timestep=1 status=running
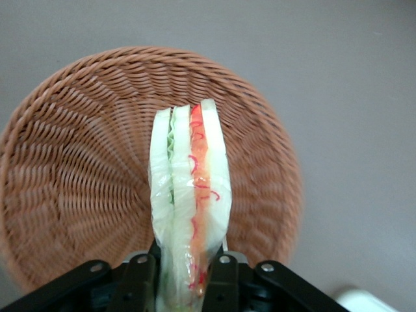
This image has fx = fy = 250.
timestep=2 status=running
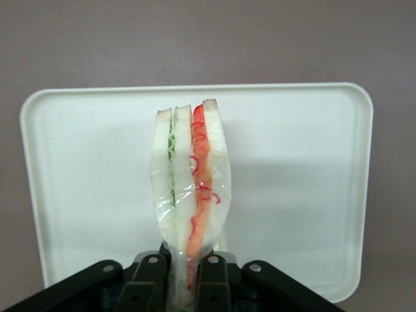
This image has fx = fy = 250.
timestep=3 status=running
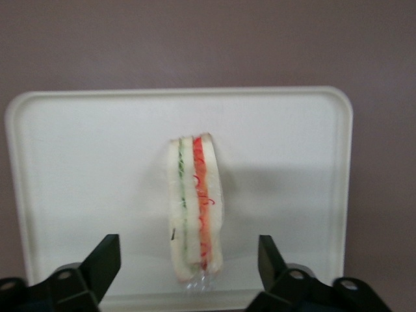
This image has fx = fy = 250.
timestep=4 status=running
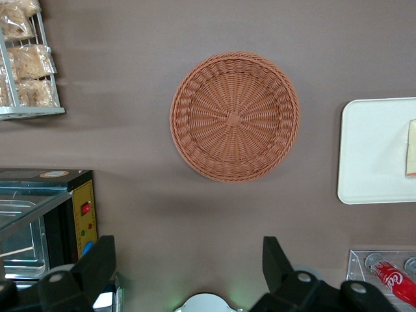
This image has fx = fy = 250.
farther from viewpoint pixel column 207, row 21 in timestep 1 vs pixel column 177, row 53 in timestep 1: pixel column 207, row 21 in timestep 1
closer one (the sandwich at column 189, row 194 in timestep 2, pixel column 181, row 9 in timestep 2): sandwich at column 189, row 194 in timestep 2
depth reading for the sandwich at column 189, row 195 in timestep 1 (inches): 5.1
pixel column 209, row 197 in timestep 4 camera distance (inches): 26.3
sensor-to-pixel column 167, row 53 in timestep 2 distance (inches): 10.8
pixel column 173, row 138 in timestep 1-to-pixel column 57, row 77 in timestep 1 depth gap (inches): 3.2
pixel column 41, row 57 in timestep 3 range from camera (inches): 10.6
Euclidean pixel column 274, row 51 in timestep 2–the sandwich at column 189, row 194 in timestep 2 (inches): 8.3
